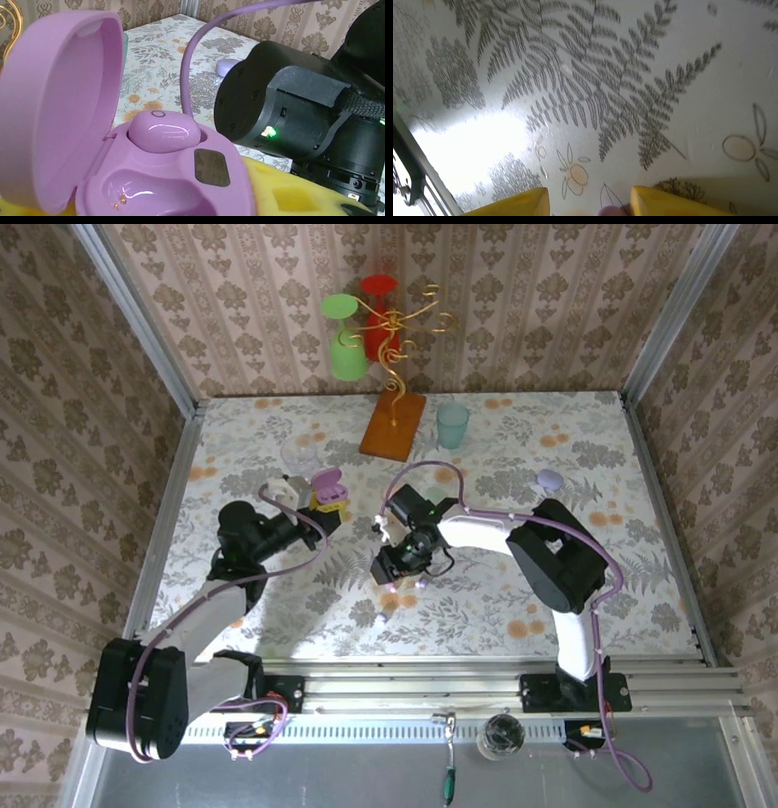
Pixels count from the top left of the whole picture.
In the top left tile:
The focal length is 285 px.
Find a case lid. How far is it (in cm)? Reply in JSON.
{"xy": [51, 106], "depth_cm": 6.2}
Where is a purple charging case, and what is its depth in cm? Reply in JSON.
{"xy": [168, 186], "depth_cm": 6.4}
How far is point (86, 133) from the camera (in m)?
0.084
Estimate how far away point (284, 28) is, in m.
0.783
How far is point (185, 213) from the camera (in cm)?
6.1
